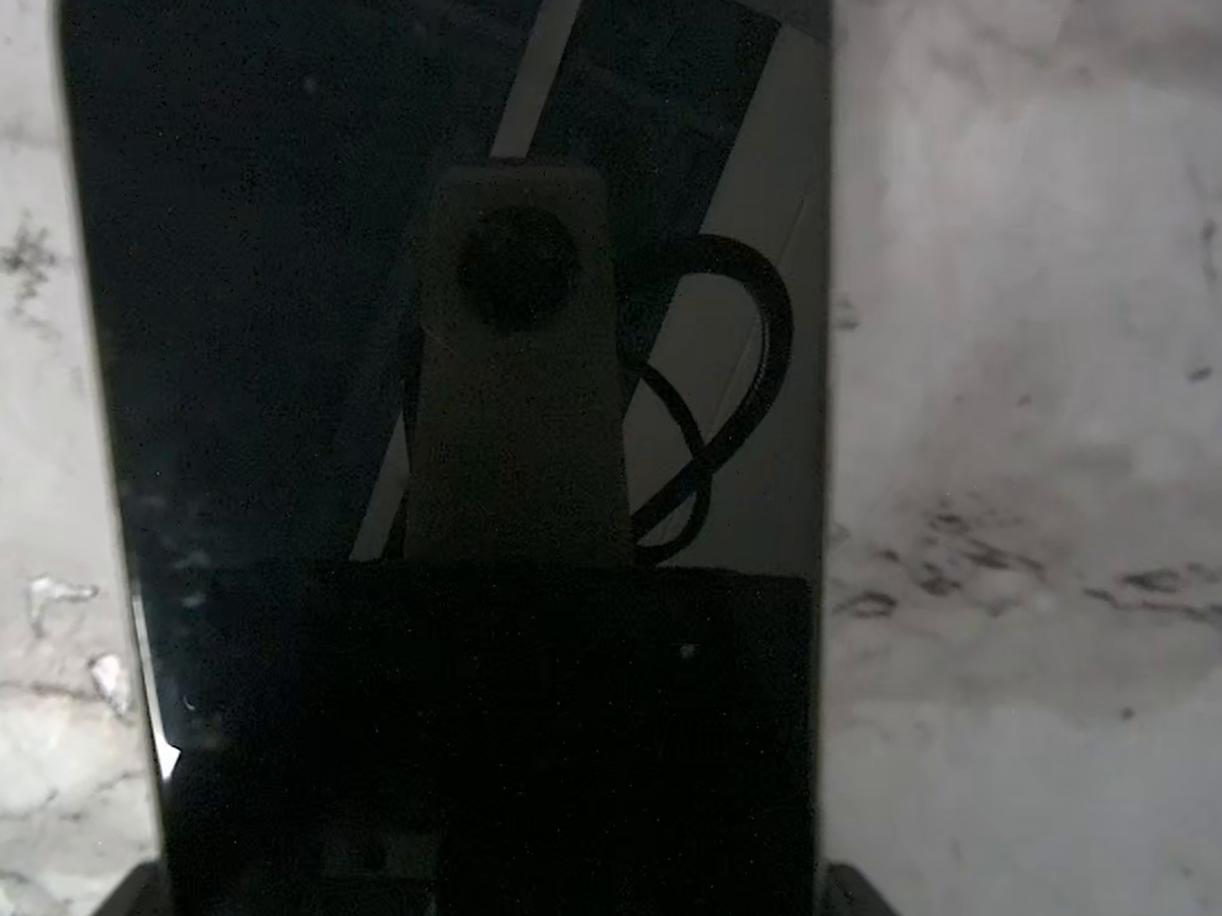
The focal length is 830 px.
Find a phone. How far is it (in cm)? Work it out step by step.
Location: (451, 129)
Endpoints: (124, 536), (822, 536)
Span in pixels = 822 − 124 = 698 px
Real span ≈ 7.2 cm
Distance from the camera = focal length × real span ÷ span in pixels = 830 × 7.2 ÷ 698 = 8.6 cm
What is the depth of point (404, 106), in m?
0.080
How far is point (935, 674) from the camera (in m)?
0.092
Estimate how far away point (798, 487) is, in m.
0.084
